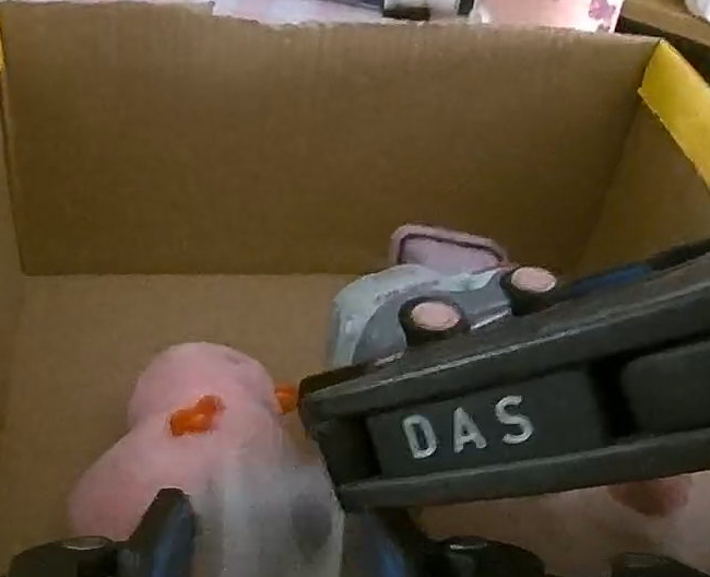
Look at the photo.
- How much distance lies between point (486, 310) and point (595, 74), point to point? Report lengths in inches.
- 5.3 in.
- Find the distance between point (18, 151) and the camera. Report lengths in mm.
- 259 mm.
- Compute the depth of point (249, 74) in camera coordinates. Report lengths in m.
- 0.257 m.
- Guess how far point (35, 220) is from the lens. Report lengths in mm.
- 281 mm.
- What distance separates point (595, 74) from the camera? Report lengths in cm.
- 27.8 cm.
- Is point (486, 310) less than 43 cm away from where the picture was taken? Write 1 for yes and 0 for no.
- 1
